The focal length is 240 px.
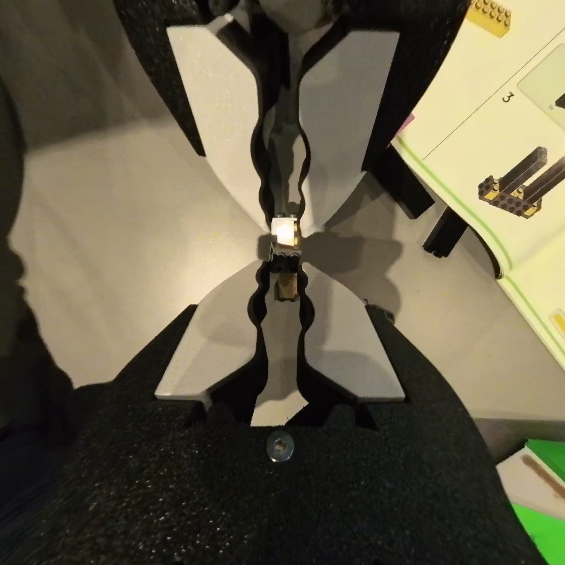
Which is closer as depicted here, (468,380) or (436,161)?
(436,161)

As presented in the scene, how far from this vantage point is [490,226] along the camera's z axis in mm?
152

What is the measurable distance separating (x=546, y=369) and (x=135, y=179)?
0.352 m

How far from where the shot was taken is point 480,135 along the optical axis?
150mm

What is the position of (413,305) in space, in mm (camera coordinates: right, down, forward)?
(101, 17, 184)

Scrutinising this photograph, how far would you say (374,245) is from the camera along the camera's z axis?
0.569ft

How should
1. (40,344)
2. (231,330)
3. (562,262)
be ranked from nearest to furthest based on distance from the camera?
(231,330) → (562,262) → (40,344)

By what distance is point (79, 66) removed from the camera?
148 mm

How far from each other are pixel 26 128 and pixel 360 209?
0.230 metres

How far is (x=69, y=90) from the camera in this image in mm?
151

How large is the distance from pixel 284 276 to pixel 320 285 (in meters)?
0.042

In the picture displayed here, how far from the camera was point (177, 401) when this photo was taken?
6.2 centimetres

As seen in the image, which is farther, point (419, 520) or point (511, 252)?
point (511, 252)

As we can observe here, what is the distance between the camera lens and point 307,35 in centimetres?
14.2

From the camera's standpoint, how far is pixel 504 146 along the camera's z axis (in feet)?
0.488

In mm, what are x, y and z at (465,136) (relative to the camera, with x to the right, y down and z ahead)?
(117, -93, 151)

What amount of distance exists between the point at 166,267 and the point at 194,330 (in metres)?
0.115

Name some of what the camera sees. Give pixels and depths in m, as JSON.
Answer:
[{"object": "green box", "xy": [536, 516], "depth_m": 0.151}, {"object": "small black studded brick", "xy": [284, 259], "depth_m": 0.135}, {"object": "open instruction booklet", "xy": [489, 153], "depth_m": 0.150}]
